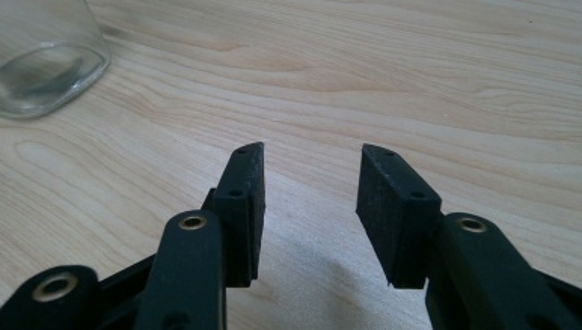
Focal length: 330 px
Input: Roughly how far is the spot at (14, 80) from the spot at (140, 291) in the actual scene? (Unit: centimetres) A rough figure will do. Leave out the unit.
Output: 21
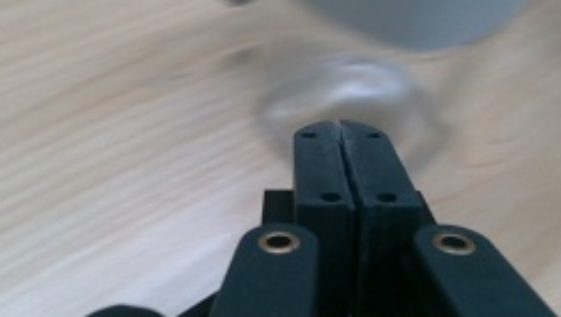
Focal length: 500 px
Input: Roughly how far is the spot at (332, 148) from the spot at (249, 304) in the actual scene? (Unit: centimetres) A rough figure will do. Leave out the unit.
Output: 6
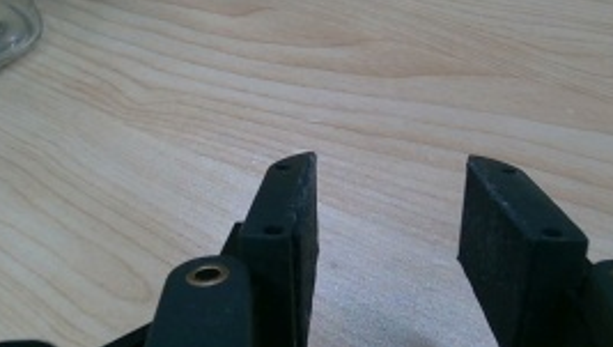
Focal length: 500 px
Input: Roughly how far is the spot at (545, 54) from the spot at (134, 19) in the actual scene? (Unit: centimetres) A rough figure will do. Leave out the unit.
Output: 18
